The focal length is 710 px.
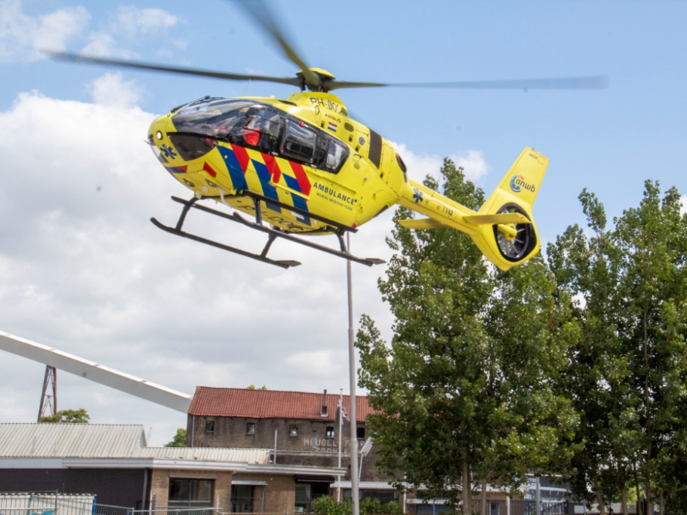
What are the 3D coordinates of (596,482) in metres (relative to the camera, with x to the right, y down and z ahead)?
(9.66, 8.57, 27.23)

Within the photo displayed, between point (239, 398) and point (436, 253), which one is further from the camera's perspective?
point (239, 398)

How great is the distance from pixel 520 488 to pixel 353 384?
7.82 m

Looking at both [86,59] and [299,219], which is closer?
[86,59]

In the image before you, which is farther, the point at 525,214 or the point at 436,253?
the point at 436,253

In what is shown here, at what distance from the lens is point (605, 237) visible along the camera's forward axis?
2865 centimetres

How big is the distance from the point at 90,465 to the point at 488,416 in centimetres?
1493

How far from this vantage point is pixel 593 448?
26943mm

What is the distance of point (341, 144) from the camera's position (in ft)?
45.0

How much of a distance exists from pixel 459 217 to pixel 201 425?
3148 cm

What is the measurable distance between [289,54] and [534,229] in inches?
383

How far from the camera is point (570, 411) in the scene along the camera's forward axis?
2444 centimetres

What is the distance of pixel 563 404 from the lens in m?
24.3

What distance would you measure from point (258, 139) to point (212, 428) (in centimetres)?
3523

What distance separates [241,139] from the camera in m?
12.2

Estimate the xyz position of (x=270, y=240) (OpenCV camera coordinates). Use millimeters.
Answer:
(-1392, -326, 13536)

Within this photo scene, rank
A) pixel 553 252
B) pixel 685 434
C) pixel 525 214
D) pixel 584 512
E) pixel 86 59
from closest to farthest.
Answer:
pixel 86 59 → pixel 525 214 → pixel 685 434 → pixel 553 252 → pixel 584 512

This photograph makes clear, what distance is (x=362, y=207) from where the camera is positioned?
14.6 metres

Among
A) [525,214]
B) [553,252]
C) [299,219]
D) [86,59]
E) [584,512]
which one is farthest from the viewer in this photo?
[584,512]

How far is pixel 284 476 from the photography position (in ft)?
114

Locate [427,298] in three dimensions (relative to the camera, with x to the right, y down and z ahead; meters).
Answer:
(2.85, 1.39, 24.05)

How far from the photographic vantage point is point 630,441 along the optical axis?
982 inches

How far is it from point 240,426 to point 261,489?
10700mm
